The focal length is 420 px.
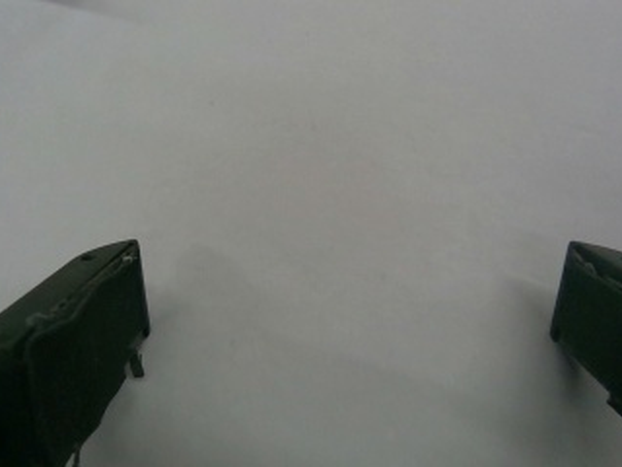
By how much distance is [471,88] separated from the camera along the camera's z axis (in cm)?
13.8

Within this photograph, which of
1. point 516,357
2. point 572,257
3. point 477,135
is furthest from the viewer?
point 477,135

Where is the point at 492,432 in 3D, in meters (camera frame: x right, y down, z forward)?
(0.041, 0.045, 0.095)

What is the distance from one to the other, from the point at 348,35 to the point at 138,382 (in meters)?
0.125

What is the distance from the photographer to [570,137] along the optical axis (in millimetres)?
133

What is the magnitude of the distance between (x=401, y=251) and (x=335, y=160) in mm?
33

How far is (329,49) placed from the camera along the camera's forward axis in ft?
0.466

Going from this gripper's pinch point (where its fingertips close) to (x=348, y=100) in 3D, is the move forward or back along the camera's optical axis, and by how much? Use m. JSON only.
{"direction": "forward", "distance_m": 0.020}

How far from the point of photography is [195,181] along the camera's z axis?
0.119 m

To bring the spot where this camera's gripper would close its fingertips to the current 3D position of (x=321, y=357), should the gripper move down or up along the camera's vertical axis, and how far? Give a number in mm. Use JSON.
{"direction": "down", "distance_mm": 23}

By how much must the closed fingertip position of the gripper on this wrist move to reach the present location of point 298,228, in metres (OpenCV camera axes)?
(-0.013, -0.008, 0.002)

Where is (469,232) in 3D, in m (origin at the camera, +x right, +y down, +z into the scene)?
(0.044, 0.000, 0.116)

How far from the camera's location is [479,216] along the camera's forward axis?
11.8 centimetres

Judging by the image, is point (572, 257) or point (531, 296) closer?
point (572, 257)

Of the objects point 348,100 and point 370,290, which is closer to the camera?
point 370,290

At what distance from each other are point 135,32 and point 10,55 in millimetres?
41

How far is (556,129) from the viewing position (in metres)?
0.134

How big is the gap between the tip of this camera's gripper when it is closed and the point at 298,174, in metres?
0.028

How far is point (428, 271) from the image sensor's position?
0.363 ft

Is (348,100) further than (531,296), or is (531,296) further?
(348,100)

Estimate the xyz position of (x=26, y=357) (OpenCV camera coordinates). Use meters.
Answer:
(-0.038, 0.016, 0.056)

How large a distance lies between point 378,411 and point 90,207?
91mm

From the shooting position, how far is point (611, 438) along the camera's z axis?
9.2 centimetres

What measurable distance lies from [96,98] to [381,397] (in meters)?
0.120

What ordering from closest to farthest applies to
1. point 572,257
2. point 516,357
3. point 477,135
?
point 572,257 < point 516,357 < point 477,135

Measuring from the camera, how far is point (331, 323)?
0.341 ft

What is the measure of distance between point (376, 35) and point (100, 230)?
0.109 m
